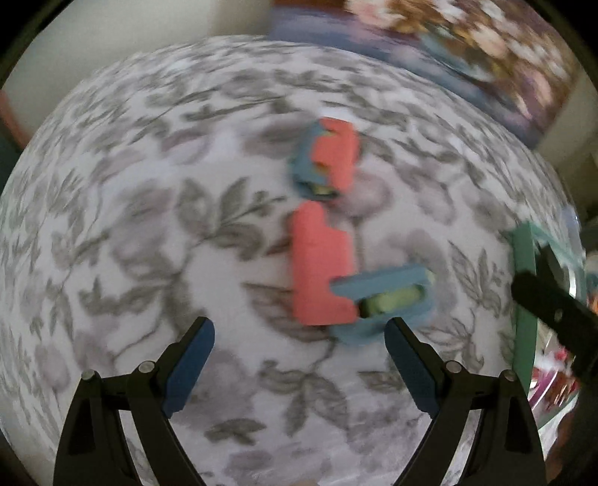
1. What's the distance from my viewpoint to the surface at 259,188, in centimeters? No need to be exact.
The surface at 259,188 lies at roughly 15 cm from the camera.
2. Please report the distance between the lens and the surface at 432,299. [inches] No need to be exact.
In this image, the depth of the surface at 432,299 is roughly 5 in.
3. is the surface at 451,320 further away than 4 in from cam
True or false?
true
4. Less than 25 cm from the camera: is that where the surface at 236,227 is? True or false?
true
